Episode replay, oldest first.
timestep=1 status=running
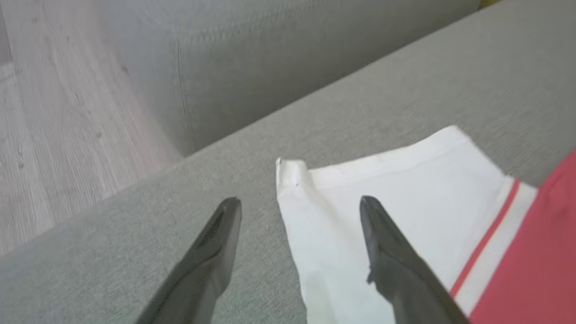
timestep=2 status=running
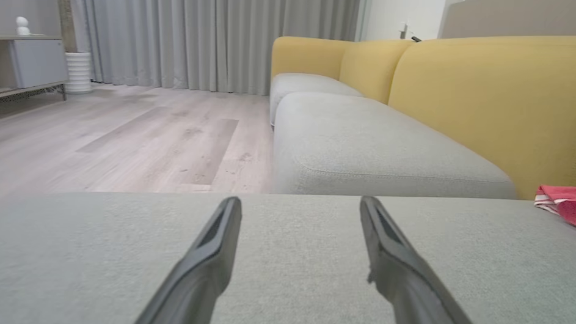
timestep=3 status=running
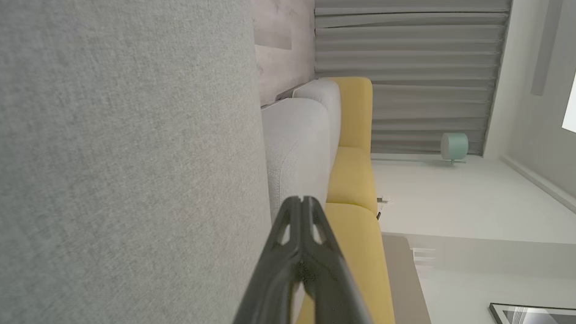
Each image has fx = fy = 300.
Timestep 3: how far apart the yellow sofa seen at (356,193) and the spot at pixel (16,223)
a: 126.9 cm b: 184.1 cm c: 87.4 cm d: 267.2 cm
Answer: b: 184.1 cm
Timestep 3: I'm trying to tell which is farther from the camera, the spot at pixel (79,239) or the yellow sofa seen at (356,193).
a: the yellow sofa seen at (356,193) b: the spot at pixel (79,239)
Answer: a: the yellow sofa seen at (356,193)
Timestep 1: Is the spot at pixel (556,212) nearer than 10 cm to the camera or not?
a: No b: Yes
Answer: a: No
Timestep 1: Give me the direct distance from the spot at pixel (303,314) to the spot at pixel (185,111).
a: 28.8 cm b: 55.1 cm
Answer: a: 28.8 cm
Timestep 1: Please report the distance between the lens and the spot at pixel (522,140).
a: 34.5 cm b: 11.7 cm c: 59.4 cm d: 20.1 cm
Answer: d: 20.1 cm
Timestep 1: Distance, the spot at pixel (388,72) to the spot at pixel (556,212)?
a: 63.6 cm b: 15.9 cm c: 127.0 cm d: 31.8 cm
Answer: b: 15.9 cm
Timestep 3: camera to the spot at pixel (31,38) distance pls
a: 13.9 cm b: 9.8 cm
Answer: b: 9.8 cm
